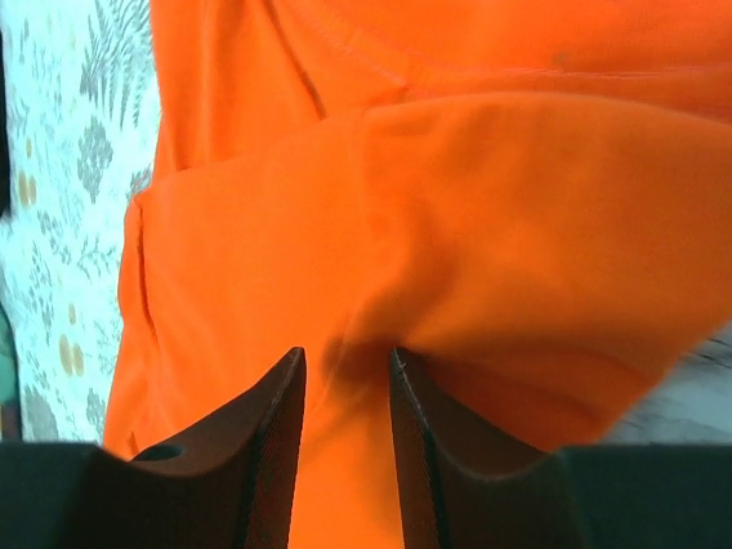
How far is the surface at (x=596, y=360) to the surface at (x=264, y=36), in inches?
6.4 inches
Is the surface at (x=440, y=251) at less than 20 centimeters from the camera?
yes
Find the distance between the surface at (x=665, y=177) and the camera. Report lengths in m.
That's 0.102 meters.
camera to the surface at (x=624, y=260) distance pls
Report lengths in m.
Around 0.107 meters.
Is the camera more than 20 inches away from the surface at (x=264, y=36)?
no
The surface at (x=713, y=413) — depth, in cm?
Somewhere near 9.9 centimeters.
